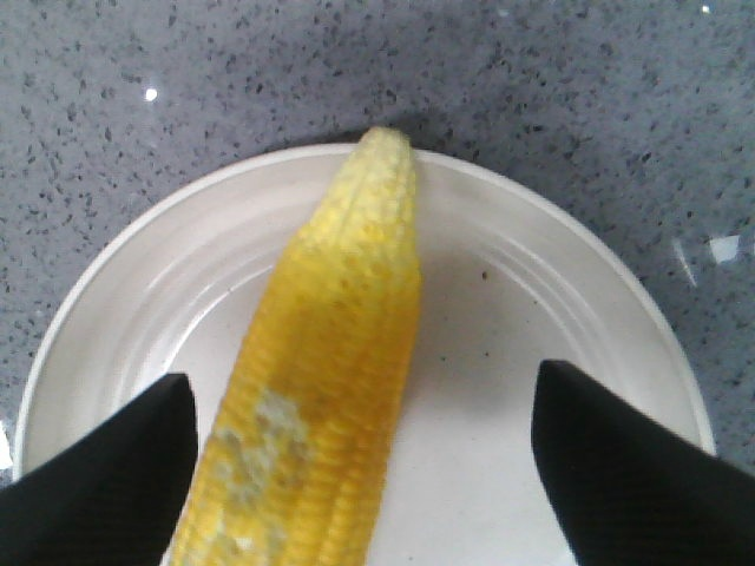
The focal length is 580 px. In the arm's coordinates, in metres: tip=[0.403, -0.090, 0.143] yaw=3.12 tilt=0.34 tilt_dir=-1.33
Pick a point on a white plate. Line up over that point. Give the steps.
White plate: pixel (525, 289)
Spot straight below the gripper: (370, 383)
Gap right in the image ≈ 0.043 m
Gap up in the image ≈ 0.019 m
Image right, in the arm's axes = (cos(yaw), sin(yaw)) = (cos(3.12), sin(3.12)) = (-1.000, 0.022)
Image up, in the arm's axes = (-sin(yaw), cos(yaw)) = (-0.022, -1.000)
Move = gap right * image right + gap up * image up = 0.043 * (-1.000, 0.022) + 0.019 * (-0.022, -1.000) = (-0.043, -0.018) m
Goal = tip + move = (0.403, -0.090) + (-0.043, -0.018) = (0.360, -0.108) m
Length of the move = sqrt((-0.043)^2 + (-0.018)^2) = 0.047 m
Lined up already (within 0.02 m)? 0.047 >= 0.02, so no
